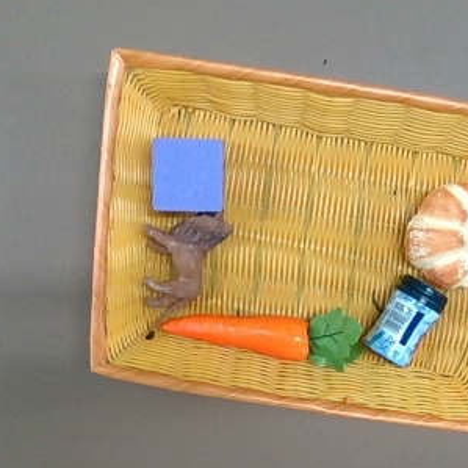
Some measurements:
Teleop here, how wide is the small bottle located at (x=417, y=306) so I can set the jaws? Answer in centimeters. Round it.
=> 4cm
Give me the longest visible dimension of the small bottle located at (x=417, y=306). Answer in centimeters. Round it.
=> 8cm
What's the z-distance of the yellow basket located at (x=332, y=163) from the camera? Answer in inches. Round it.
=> 23in
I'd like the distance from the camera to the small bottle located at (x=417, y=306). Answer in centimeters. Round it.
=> 55cm
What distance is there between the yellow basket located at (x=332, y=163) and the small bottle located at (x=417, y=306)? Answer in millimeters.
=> 156mm
